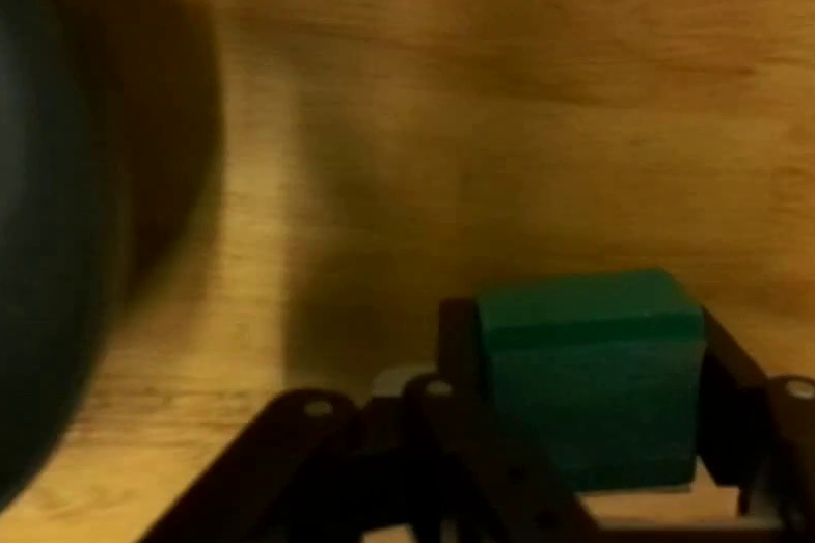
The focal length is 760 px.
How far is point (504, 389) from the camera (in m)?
0.141
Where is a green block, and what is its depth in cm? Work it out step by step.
Pixel: (595, 387)
Opposite edges: (584, 276), (597, 492)
Span in the image = √((597 - 584)² + (492 - 276)²) = 216 px
Physical span ≈ 4.4 cm
Depth = focal length × physical span / span in the image = 760 × 4.4 / 216 = 15.5 cm
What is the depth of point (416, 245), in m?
0.183
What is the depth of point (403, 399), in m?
0.123
